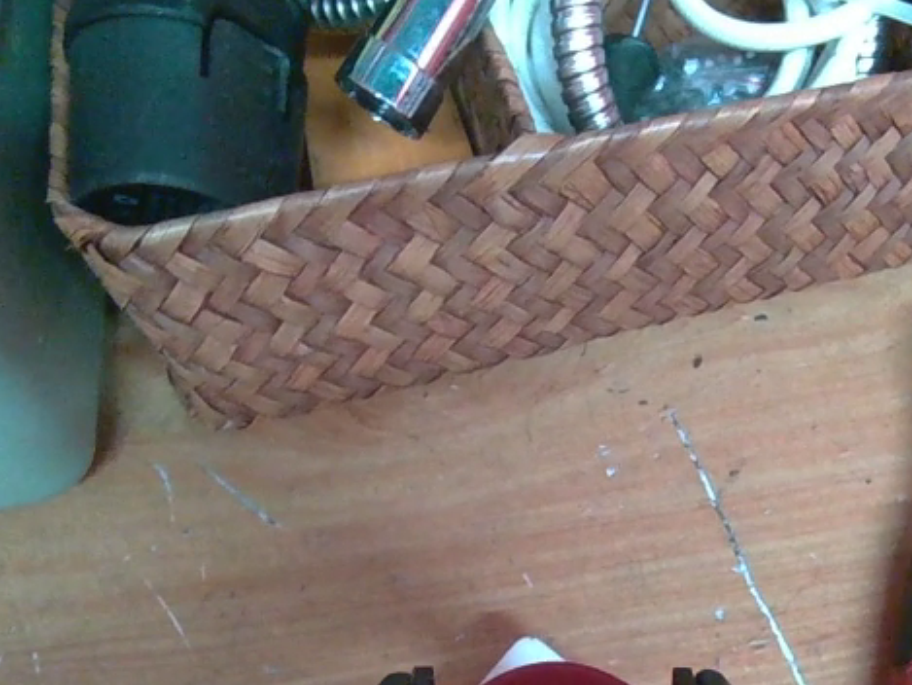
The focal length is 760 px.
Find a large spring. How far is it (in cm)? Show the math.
Position in the image: (586, 28)
Edges: (554, 50), (604, 44)
Size in pixels = √((604 - 554)² + (50 - 44)²) = 50 px
True size ≈ 1.3 cm
Depth = focal length · true size / size in pixels = 760 · 1.3 / 50 = 19.8 cm
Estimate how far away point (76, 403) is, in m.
0.209
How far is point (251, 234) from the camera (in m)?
0.170
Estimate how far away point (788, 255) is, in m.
0.239
